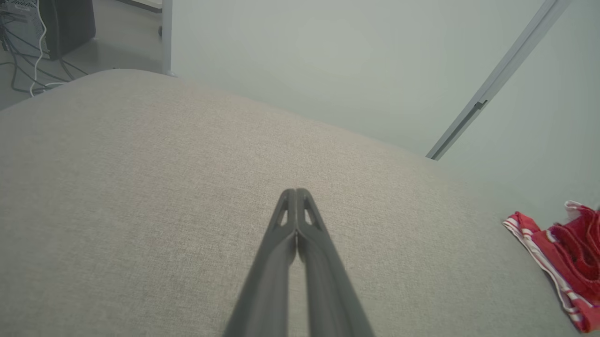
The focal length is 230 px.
The spot at pixel (189, 203) or the spot at pixel (137, 90), farther from camera? The spot at pixel (137, 90).
I want to know how far the spot at pixel (121, 146) is from the camera. I need it in millimeters. 255 mm.
Depth ordering question: the spot at pixel (332, 122) in front of the spot at pixel (297, 176) relative to the camera? Answer yes or no. No.
What's the distance from my viewpoint to the spot at pixel (365, 16) in millimeters? 626 mm.
